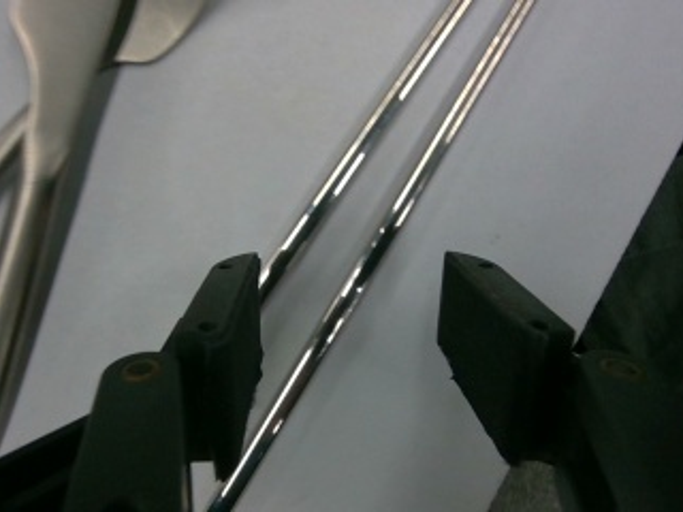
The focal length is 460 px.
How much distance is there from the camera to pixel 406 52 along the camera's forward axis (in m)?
0.123

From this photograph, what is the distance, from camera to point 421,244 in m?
0.130

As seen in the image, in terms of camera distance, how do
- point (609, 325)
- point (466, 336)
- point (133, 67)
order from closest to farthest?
1. point (466, 336)
2. point (133, 67)
3. point (609, 325)

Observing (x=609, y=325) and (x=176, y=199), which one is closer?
(x=176, y=199)

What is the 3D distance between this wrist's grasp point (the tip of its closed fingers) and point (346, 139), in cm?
4.0

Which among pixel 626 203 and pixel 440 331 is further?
pixel 626 203

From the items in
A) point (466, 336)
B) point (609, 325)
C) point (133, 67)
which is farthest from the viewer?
point (609, 325)

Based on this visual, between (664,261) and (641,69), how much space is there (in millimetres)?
108

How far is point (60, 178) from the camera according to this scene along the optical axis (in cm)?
11.8

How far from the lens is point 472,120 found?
0.127 metres

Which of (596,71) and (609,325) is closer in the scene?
(596,71)

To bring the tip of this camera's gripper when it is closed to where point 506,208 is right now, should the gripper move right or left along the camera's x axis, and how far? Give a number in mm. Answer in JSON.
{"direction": "right", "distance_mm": 43}

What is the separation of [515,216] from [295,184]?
0.061m

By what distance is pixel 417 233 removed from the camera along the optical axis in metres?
0.130

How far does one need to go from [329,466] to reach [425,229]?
0.246ft

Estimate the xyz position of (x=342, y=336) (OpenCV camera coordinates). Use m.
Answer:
(0.000, 0.023, 0.132)

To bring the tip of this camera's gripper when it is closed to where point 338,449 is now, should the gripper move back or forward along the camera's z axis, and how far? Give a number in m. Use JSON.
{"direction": "forward", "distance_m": 0.023}

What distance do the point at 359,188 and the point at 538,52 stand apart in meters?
0.059

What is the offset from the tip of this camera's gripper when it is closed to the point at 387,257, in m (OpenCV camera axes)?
(0.010, -0.007, 0.016)

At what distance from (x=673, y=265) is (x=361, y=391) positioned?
6.10 inches

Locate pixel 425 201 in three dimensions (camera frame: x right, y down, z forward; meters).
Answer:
(0.023, -0.015, 0.129)

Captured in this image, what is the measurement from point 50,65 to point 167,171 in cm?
3.8

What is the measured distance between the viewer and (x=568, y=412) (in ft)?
0.229

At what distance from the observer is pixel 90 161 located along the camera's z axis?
0.120 meters

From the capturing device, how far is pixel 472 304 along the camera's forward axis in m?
0.088

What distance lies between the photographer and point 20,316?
123 millimetres

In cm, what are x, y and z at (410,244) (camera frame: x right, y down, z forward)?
(1.9, -0.3, 13.0)
